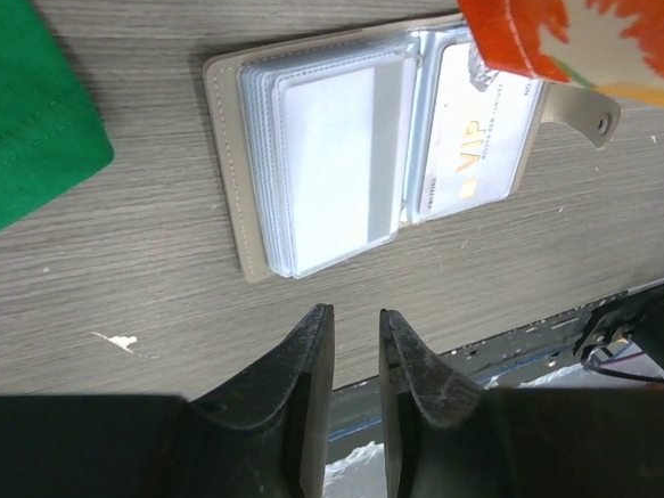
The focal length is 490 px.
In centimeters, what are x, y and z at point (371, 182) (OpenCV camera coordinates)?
(1.7, -2.8, 20.7)

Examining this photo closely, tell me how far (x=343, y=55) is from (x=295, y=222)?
6.7 cm

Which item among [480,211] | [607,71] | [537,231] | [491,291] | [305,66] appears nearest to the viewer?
[607,71]

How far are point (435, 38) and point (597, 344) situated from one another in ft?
1.462

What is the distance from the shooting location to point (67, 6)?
136 millimetres

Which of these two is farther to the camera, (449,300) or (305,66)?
(449,300)

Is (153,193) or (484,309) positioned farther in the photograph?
(484,309)

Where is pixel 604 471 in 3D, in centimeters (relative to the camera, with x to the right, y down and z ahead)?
(1.7, 1.4, 2.9)

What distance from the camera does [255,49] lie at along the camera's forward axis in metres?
0.161

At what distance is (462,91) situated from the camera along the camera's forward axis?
0.201 metres

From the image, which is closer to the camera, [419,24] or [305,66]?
[305,66]

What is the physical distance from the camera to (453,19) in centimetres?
18.7

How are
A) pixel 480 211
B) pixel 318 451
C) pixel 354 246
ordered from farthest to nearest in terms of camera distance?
pixel 480 211, pixel 354 246, pixel 318 451

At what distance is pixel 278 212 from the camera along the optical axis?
196 millimetres

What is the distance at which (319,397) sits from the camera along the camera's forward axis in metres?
0.101

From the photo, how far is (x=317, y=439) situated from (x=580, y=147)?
0.253 meters

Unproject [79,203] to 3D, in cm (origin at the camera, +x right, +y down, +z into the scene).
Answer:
(-8.7, -1.6, 17.4)

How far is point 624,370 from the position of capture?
0.609 meters

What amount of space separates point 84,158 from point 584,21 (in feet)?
0.440

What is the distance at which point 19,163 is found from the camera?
143 mm

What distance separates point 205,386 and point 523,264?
0.741 ft

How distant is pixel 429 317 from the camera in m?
0.332

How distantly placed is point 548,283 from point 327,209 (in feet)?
0.820
